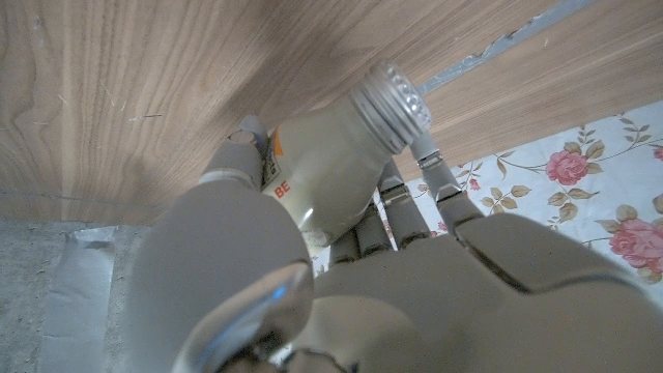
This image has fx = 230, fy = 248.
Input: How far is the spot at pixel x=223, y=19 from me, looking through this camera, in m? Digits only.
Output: 0.160
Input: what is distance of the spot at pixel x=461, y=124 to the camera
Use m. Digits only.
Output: 0.315
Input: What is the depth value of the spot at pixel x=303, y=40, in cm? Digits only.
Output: 18.1
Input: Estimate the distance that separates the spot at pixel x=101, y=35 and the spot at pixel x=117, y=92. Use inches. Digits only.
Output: 2.4
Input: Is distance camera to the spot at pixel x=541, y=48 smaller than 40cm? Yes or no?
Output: yes
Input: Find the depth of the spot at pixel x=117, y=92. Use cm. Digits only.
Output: 21.3
